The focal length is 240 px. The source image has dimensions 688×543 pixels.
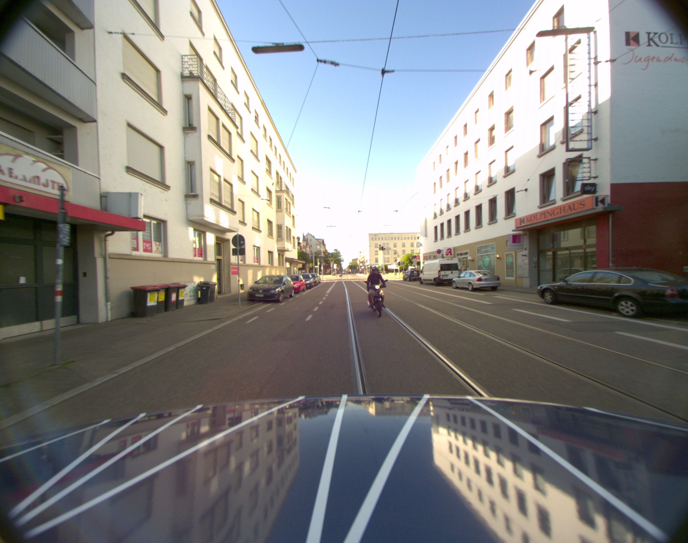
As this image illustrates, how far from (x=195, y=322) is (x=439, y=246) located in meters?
30.0

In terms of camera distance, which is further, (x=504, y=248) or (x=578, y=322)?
(x=504, y=248)

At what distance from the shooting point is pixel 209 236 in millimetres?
13508

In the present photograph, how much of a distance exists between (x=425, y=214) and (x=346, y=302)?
28.1 m

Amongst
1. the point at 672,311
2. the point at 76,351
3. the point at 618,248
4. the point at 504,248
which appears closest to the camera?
the point at 76,351

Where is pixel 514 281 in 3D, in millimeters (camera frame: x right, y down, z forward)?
(12413, 533, 17754)

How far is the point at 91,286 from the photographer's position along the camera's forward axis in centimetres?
726

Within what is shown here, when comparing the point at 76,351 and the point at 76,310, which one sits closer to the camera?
the point at 76,351

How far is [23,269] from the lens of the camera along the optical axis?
609 cm

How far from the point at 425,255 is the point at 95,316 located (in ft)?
119

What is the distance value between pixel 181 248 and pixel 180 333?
5956mm

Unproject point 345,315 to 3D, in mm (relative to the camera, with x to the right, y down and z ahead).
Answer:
(26, 1556, 9200)

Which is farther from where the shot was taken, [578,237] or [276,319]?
[578,237]

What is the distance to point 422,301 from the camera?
12.7m

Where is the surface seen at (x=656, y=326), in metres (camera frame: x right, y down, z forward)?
(8.67, 1.45, 6.73)

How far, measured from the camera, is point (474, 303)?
37.7 ft

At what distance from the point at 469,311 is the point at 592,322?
11.0ft

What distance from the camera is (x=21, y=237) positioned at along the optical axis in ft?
19.9

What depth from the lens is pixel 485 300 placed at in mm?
12359

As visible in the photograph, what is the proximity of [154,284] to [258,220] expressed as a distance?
13.2m

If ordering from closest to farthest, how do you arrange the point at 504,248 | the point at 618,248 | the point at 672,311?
the point at 672,311 → the point at 618,248 → the point at 504,248

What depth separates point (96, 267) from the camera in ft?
24.0

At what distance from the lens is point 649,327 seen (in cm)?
661
